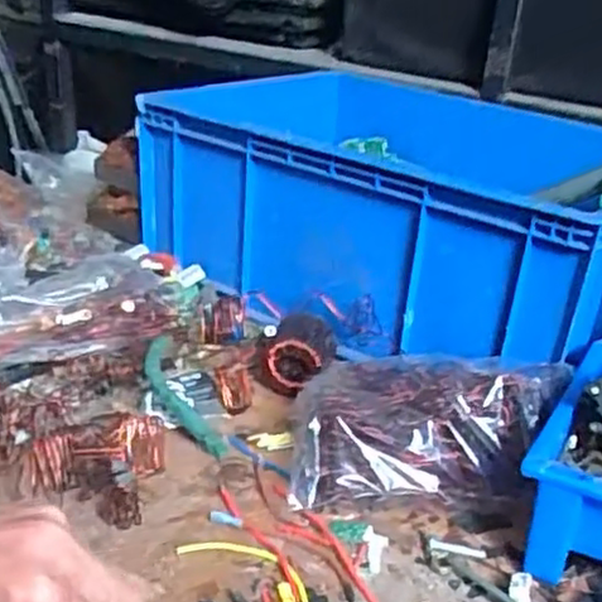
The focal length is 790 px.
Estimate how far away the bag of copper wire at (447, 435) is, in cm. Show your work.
Opposite edges: (294, 405), (552, 410)
Actual span ~ 19.0 cm
Span in the image = sqrt((552 - 294)**2 + (410 - 405)**2) = 258 px
Depth = focal length * actual span / span in the image = 790 * 19.0 / 258 = 58.2 cm
